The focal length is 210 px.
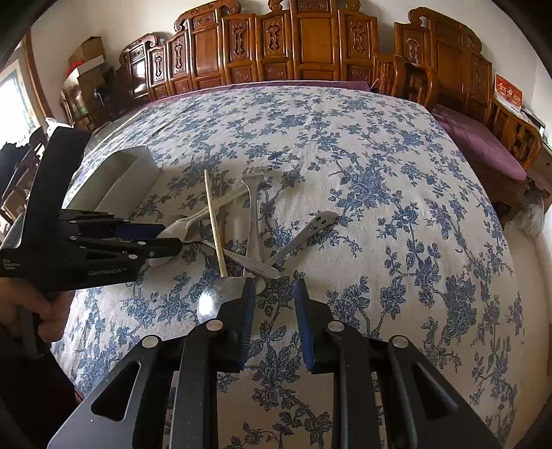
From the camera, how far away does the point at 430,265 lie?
165 millimetres

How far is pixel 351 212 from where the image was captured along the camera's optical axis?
0.213 meters

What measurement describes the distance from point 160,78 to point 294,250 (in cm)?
176.1

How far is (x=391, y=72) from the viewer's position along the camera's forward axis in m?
0.544

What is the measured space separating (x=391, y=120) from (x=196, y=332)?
0.479m

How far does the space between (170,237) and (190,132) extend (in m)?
0.298

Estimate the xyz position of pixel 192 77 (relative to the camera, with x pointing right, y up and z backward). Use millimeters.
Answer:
(-569, 1072, -1098)

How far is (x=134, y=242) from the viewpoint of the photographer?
0.490 feet

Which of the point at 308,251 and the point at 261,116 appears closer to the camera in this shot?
the point at 308,251

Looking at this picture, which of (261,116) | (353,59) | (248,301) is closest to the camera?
(248,301)

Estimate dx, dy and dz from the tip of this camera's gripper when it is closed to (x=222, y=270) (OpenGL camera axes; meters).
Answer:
(-0.047, 0.004, -0.055)

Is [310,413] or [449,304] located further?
[449,304]

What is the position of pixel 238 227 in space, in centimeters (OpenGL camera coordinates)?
(-3.8, 0.6, -21.7)

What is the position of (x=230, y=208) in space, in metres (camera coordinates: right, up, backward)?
(-0.050, 0.028, -0.235)

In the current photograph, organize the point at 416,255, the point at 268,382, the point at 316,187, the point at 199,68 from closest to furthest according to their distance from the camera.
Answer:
the point at 268,382 → the point at 416,255 → the point at 316,187 → the point at 199,68

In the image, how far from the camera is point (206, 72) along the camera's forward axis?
1.059 metres

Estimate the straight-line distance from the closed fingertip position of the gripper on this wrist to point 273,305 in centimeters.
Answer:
4.1

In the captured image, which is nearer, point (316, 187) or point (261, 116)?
point (316, 187)

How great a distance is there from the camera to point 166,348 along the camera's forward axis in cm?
6.5

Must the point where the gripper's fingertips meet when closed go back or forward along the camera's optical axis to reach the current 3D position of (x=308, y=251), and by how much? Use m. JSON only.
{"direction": "forward", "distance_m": 0.062}

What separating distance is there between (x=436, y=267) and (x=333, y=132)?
266 millimetres

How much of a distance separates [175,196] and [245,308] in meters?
0.226

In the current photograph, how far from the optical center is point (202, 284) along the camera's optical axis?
7.15 inches

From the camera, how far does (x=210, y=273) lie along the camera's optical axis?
187 millimetres

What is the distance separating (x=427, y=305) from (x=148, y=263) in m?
0.275

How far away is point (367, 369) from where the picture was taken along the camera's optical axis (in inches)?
2.14

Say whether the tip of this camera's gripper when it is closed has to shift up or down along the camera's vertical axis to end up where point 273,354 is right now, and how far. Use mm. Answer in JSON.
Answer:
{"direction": "down", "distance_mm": 54}
